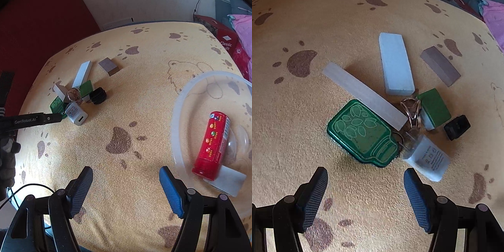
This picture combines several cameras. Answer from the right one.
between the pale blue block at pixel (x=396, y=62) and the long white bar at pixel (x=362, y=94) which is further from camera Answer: The pale blue block
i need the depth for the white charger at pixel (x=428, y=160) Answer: 131 mm
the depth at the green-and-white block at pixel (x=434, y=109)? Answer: 147 mm
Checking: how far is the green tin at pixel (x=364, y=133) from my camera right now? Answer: 131 mm
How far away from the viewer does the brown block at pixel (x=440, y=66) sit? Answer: 169 mm
